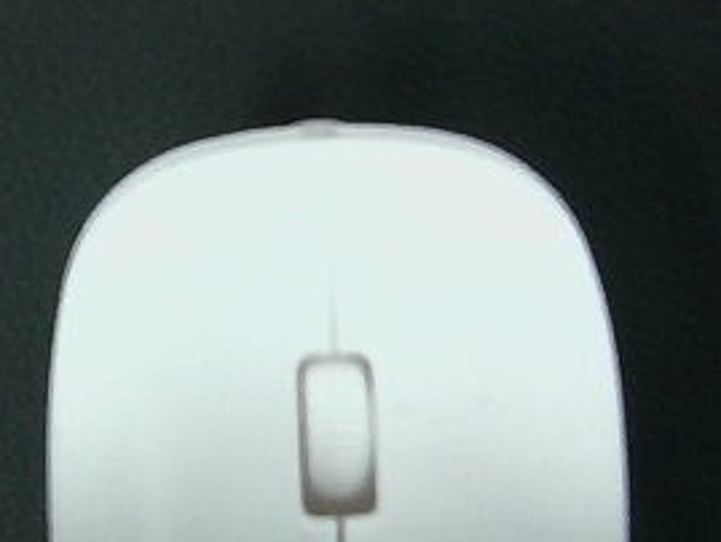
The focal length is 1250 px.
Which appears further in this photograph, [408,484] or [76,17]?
[76,17]

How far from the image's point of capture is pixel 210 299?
121 mm

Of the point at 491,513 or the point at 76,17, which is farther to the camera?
the point at 76,17

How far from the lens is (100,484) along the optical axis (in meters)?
0.123

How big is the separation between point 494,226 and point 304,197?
0.063 feet

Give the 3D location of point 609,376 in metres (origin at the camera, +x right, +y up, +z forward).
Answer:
(0.025, -0.011, 0.130)

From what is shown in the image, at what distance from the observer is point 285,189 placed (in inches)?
4.80

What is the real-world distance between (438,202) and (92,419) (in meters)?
0.040

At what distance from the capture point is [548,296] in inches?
5.01

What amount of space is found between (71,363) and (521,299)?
4.5cm

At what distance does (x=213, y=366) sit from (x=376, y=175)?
25 mm

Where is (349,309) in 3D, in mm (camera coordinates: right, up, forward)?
(-1, -4, 123)

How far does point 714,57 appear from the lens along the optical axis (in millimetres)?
157

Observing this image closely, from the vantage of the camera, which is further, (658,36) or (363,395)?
(658,36)

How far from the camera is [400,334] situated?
0.124 meters

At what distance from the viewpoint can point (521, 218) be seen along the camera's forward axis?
0.415 ft

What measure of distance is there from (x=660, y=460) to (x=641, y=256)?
27 millimetres

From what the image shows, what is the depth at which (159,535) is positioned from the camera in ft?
0.407

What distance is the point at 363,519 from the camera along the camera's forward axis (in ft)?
0.415

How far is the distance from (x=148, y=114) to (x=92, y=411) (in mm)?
45

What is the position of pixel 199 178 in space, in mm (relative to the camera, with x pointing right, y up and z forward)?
(-16, 9, 121)
